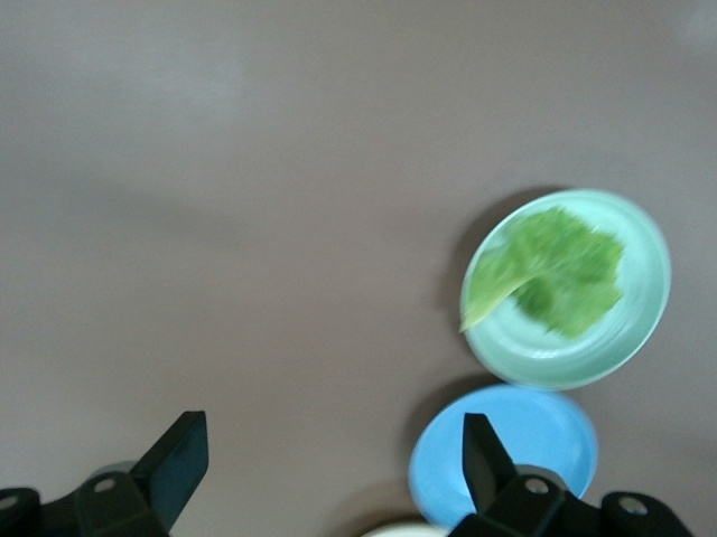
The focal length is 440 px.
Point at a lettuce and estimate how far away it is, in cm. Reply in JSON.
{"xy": [555, 275], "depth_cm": 40.8}
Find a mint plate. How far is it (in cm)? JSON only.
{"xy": [641, 330], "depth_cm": 43.3}
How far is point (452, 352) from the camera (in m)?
0.455
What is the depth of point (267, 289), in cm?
43.0
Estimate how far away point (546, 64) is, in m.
0.383
